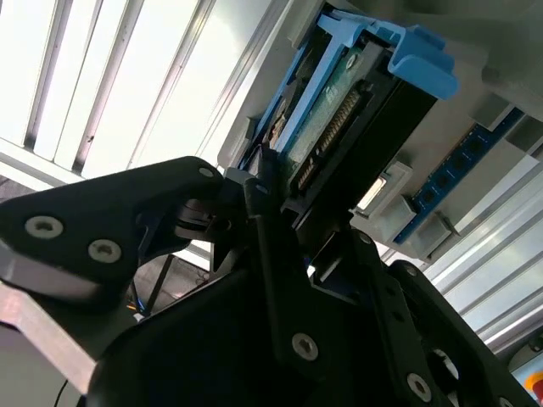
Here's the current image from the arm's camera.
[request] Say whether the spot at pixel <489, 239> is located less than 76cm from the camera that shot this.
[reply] yes
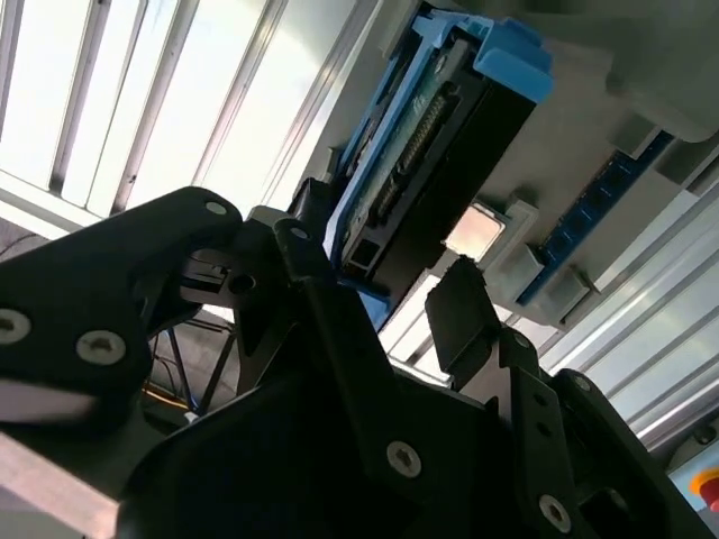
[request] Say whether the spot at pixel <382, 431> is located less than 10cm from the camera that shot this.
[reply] yes
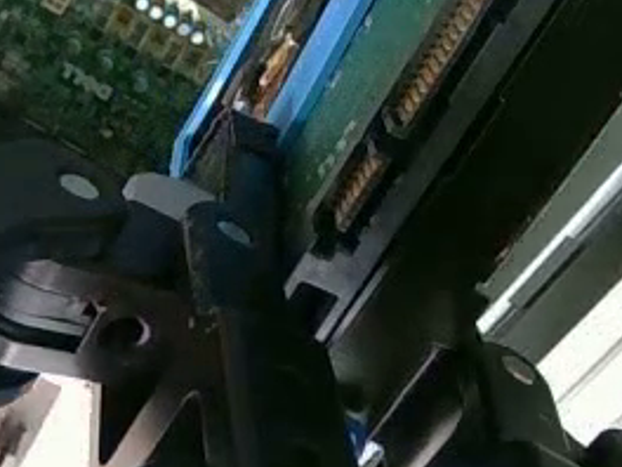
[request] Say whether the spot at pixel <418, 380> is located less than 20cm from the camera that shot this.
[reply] yes
